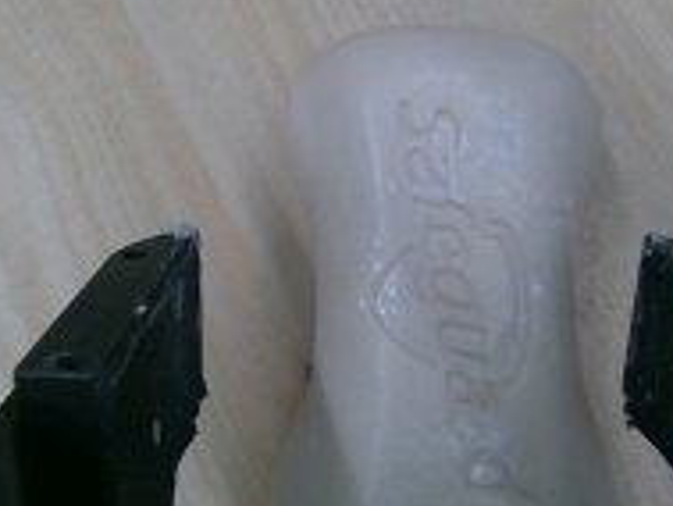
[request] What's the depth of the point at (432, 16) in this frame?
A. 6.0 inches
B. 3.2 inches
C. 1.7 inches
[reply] A.
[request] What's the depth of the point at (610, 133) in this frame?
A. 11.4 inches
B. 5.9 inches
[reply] B.
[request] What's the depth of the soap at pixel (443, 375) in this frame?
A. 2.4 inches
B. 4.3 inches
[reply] B.
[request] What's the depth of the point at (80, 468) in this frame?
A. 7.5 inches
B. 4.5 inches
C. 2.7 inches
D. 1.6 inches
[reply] C.
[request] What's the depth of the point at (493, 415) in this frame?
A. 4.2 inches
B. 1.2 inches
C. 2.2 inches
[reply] A.
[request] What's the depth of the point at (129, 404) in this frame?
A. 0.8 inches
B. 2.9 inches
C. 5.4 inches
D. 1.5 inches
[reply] B.
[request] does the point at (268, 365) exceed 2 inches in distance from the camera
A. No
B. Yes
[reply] B.
